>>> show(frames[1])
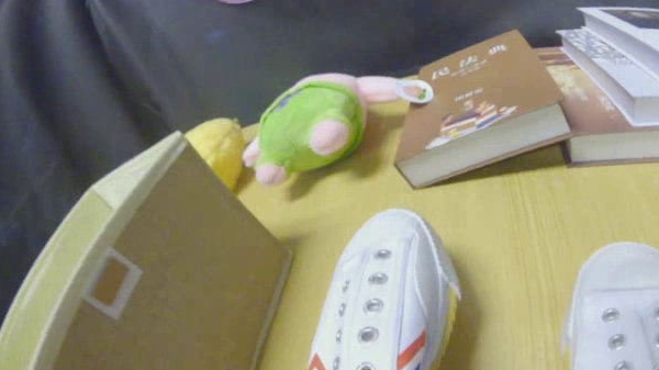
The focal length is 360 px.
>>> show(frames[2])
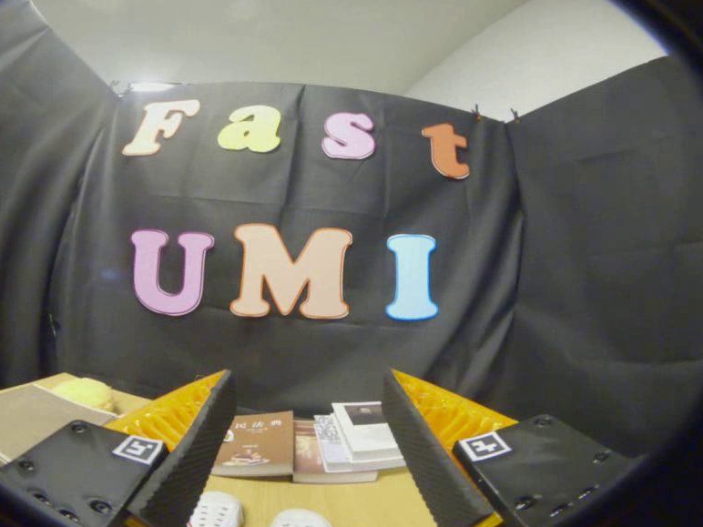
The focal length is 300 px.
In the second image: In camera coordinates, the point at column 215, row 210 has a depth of 92.0 cm.
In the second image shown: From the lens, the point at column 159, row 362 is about 79.5 cm away.
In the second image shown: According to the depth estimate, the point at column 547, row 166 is 91.3 cm from the camera.
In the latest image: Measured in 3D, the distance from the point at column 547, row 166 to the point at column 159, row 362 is 161.7 cm.
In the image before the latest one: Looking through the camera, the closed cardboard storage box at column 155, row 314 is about 20.9 cm away.
